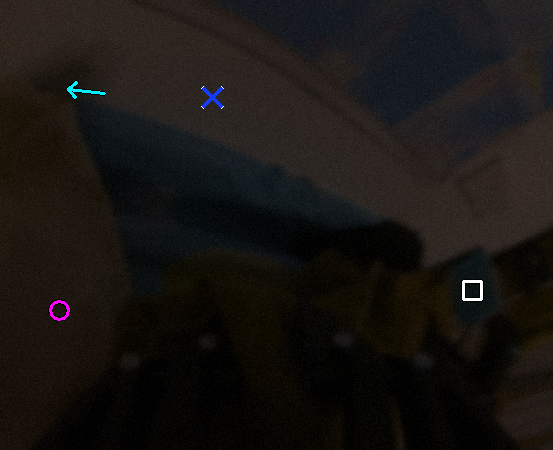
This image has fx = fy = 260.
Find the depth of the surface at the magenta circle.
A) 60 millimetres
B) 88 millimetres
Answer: B
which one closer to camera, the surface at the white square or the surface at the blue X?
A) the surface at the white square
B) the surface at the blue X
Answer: B
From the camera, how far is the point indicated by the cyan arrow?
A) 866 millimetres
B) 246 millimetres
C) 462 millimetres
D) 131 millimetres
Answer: D
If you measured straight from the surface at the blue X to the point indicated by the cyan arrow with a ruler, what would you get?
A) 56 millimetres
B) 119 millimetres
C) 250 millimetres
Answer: B
